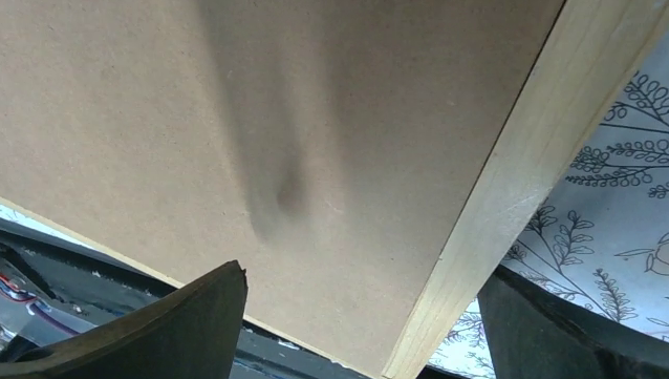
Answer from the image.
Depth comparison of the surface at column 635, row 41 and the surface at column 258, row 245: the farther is the surface at column 258, row 245.
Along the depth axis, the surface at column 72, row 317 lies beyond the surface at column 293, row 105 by 35.6 cm.
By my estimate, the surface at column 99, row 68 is 13.7 cm from the camera.
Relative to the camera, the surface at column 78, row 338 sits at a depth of 8.2 cm.
